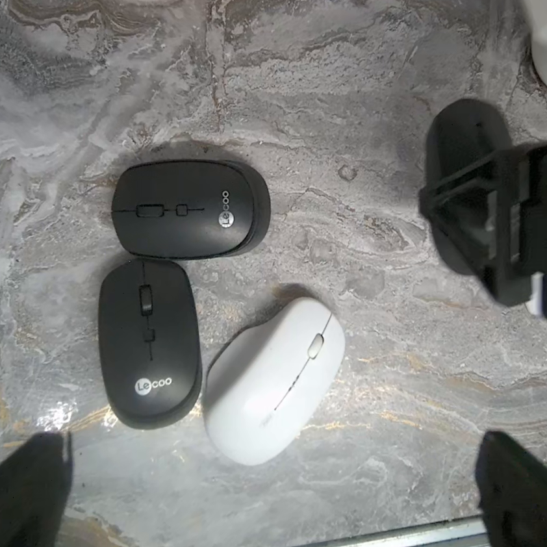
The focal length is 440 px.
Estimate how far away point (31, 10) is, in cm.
26.4
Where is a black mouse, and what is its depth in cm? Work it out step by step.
Pixel: (189, 207)
Edge pixels: (112, 209), (269, 209)
Span in pixels = 269 - 112 = 157 px
Real span ≈ 9.6 cm
Distance from the camera = focal length × real span / span in pixels = 440 × 9.6 / 157 = 26.9 cm
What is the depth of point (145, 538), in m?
0.28
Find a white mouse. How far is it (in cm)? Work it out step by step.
Pixel: (271, 375)
Edge pixels: (228, 345), (313, 410)
Span in pixels = √((313 - 228)² + (410 - 345)²) = 107 px
Real span ≈ 6.7 cm
Distance from the camera = focal length × real span / span in pixels = 440 × 6.7 / 107 = 27.6 cm
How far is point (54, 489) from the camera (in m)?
0.09
